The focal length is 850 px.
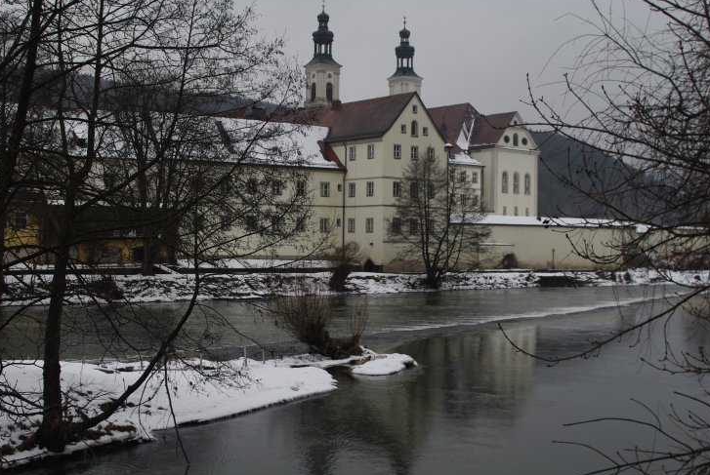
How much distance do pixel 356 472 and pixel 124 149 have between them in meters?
5.96

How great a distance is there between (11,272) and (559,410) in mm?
10361

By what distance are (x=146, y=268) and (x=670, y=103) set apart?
33.6 m

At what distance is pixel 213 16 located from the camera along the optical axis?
12.1 m

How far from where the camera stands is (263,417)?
15067mm

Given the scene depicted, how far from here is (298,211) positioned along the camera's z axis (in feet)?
39.3

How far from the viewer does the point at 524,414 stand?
15549mm

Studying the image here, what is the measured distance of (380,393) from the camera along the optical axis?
17267 mm

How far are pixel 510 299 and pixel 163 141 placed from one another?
109 feet

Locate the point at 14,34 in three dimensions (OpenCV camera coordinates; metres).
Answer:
(-4.03, -2.40, 9.97)

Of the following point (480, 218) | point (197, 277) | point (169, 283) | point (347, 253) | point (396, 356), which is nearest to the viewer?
point (197, 277)

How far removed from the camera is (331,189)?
206 ft

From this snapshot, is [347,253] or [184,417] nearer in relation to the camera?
[184,417]

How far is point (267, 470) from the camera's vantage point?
11689mm

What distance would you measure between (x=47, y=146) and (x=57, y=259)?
1790 mm

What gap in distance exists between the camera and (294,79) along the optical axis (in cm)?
1271

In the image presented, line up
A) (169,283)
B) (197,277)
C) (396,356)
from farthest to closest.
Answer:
(169,283)
(396,356)
(197,277)

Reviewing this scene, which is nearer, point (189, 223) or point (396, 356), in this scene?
point (189, 223)

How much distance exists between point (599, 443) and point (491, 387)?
184 inches

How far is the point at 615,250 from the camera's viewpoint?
567cm

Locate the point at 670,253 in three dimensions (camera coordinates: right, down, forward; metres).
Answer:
(2.03, 0.10, 5.57)

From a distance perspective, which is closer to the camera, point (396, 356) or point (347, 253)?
point (396, 356)

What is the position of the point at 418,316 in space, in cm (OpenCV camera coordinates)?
(242, 303, 3267)
